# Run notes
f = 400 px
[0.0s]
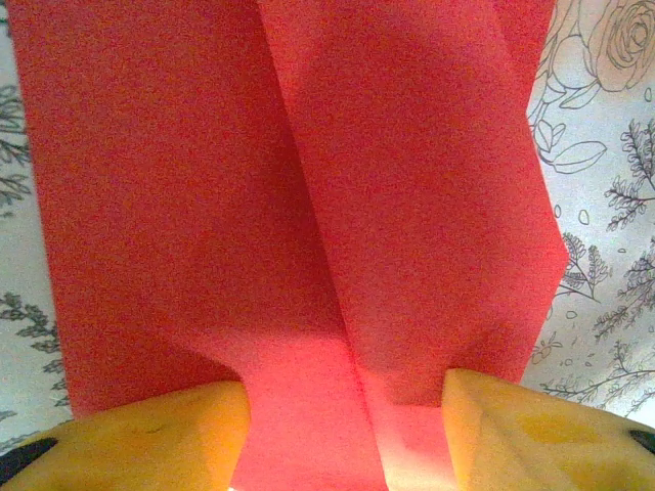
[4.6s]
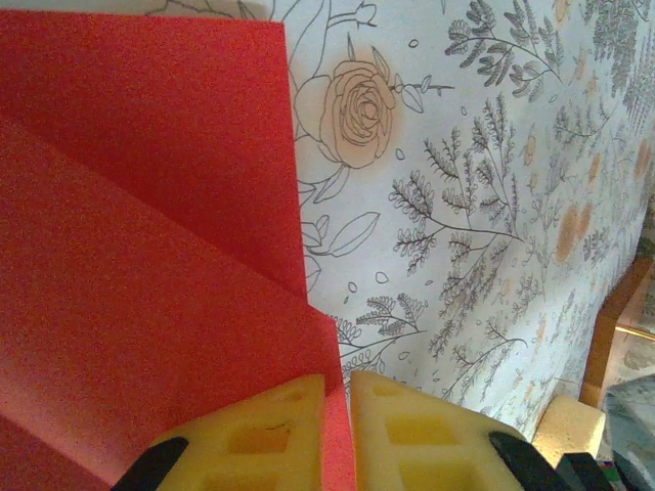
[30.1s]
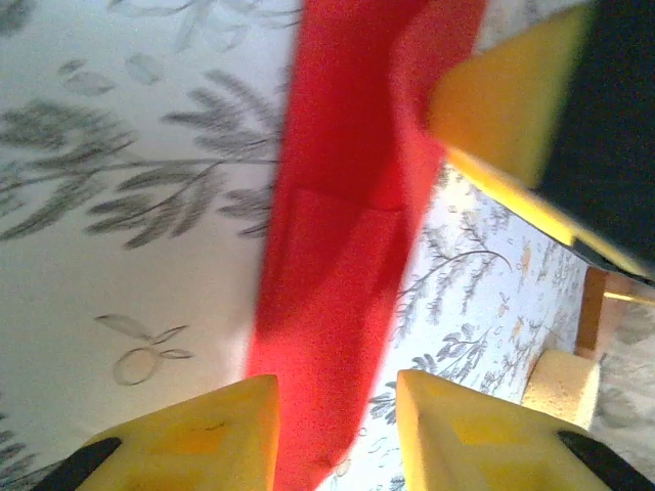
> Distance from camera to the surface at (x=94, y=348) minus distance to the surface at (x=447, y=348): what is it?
Roughly -11.4 cm.
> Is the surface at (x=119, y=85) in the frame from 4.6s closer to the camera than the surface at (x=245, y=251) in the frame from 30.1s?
Yep.
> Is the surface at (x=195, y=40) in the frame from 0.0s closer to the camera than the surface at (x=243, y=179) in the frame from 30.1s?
Yep.
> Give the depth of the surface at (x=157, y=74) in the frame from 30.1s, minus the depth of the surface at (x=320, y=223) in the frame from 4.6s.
-2.4 cm.
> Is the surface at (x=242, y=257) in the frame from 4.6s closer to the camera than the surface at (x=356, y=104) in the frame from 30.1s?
Yep.
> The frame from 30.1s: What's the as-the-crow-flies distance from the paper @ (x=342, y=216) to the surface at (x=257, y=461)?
Roughly 6.4 cm.
